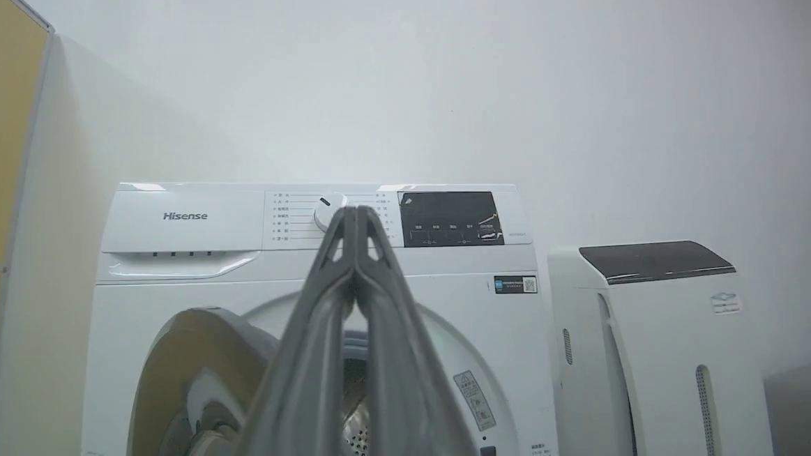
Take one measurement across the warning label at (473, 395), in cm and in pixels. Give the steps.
Physical size ≈ 8.1 cm
Opposite edges: (462, 373), (489, 427)
Size in the image = √((489 - 462)² + (427 - 373)²) = 60 px
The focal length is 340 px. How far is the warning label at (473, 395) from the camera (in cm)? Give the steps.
Distance from the camera = focal length · physical size / size in the image = 340 · 8.1 / 60 = 45.9 cm
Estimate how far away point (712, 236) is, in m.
1.00
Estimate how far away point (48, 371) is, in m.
0.80
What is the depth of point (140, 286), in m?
0.41
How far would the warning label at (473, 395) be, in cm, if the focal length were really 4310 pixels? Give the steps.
Distance from the camera = focal length · physical size / size in the image = 4310 · 8.1 / 60 = 581.9 cm
